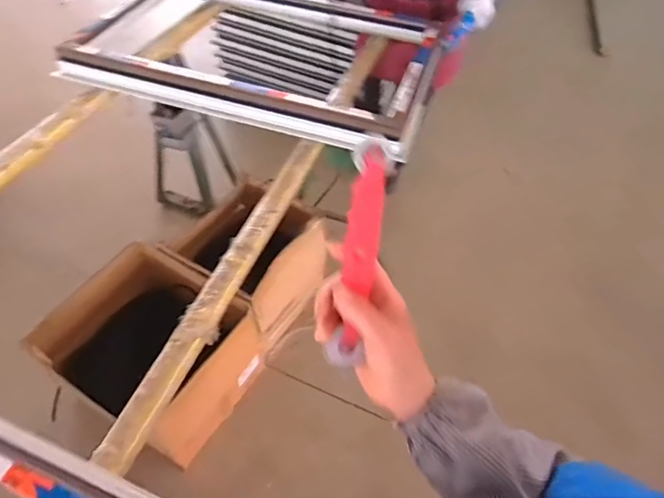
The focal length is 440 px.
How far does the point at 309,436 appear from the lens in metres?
1.44

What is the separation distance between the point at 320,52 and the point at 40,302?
197.9 cm

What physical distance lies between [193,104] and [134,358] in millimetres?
923

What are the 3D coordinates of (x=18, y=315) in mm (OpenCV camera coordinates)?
(-1634, 349, 2301)

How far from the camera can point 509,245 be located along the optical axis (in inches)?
58.28

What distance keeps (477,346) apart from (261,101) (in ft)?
3.82

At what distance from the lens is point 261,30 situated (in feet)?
7.24

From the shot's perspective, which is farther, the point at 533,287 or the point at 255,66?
the point at 255,66

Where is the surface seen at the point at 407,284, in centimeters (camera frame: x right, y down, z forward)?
(29.6, 14.1, 173.1)

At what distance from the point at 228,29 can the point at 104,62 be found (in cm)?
135.7

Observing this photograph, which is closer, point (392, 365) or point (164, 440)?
point (392, 365)

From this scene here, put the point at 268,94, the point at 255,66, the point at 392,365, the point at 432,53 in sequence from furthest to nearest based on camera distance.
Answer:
the point at 255,66 > the point at 432,53 > the point at 268,94 > the point at 392,365

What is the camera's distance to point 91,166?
8.477 feet

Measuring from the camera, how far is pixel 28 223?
2.36m

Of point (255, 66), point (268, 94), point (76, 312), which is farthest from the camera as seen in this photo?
point (255, 66)

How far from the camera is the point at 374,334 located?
365 mm

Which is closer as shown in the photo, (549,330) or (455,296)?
(549,330)

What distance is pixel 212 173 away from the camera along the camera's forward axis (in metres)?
1.94

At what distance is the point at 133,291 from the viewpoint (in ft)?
5.10

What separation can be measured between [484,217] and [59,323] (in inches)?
56.33

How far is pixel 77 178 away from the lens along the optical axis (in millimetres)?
2534

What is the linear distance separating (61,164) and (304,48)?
149.6 centimetres

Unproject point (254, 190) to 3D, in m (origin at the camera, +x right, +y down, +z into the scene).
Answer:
(-0.299, -0.225, 1.695)
